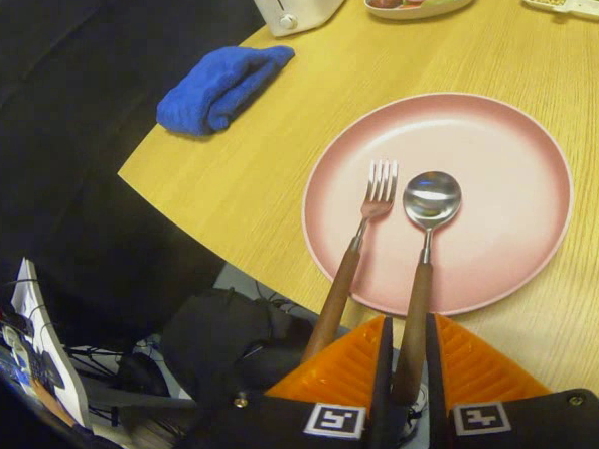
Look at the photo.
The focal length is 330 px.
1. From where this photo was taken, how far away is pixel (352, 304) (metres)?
0.223 metres
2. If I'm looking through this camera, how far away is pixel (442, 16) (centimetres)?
36.0 centimetres
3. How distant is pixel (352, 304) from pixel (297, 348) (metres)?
0.453 metres
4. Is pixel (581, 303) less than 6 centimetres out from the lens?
No
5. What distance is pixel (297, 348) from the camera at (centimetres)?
61.7 centimetres
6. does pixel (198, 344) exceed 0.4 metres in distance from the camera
Yes
